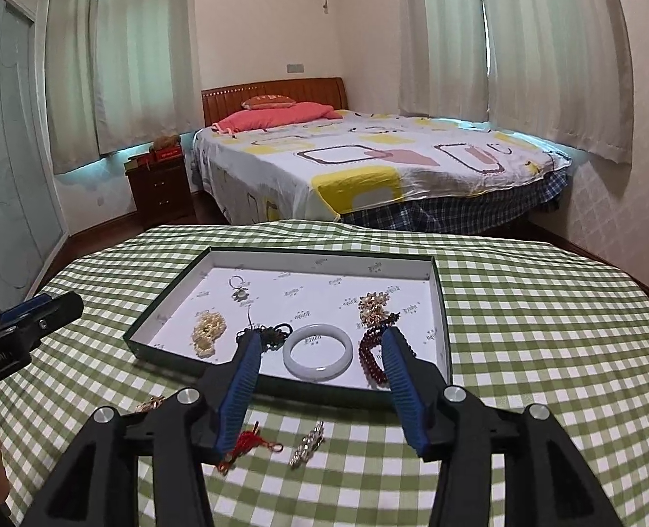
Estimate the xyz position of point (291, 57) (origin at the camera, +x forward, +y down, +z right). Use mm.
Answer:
(2334, -1944, -305)

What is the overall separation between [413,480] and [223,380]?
0.18 m

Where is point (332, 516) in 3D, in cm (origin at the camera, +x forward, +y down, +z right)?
(15.5, 17.8, 0.7)

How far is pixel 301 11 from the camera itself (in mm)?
2127

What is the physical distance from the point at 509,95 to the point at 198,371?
72.55 inches

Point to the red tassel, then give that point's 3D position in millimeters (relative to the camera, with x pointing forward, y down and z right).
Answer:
(248, 444), at (204, 145, -61)

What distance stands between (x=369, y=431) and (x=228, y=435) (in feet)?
0.60

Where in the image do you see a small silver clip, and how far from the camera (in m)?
(307,444), 0.203 m

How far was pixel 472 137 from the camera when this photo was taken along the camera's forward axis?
1.21 m

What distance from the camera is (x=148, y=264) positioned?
19.14 inches

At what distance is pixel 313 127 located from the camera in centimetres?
167.4

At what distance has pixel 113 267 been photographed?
48.9 centimetres

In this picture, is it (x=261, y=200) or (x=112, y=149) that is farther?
(x=112, y=149)

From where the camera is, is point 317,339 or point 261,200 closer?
point 317,339

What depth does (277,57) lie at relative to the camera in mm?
2276

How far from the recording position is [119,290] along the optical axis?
0.41 meters

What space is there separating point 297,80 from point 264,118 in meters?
0.82

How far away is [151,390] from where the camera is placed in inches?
9.99

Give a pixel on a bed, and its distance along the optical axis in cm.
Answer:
(378, 163), 71.0 cm

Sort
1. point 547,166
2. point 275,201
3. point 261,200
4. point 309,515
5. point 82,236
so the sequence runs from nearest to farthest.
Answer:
point 309,515, point 275,201, point 261,200, point 547,166, point 82,236
